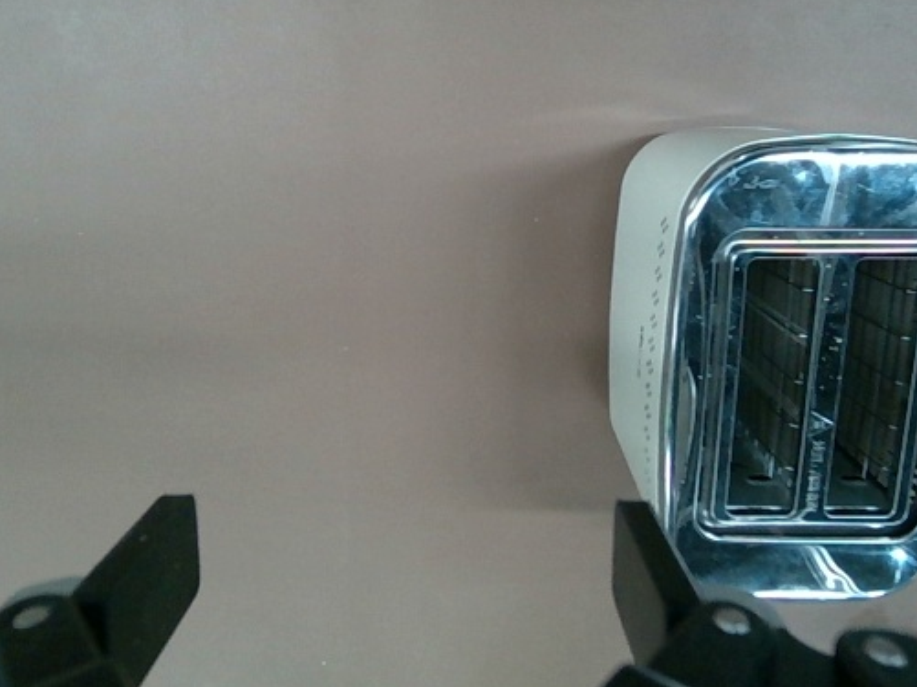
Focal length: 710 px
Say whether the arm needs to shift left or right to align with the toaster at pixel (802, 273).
right
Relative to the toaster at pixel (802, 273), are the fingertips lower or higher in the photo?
lower
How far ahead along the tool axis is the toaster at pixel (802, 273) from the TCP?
194 mm
